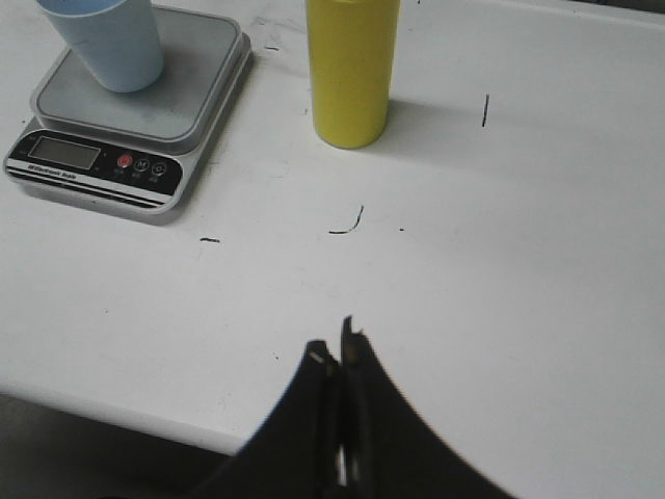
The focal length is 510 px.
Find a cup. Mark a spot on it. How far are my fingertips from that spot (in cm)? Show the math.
Where the fingertips would meet: at (342, 377), depth ≈ 11.7 cm
Cup: at (351, 33), depth ≈ 33.4 cm
Forward = object depth − fingertip depth = 33.4 − 11.7 = 21.7 cm
Right of the fingertips ≈ 1.2 cm
Down from the fingertips ≈ -16.4 cm
Total distance = √(forward² + right² + down²) = √(21.7² + 1.2² + (-16.4)²) = 27.2 cm
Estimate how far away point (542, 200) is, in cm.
41.5
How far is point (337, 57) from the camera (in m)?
0.35
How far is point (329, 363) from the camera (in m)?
0.10
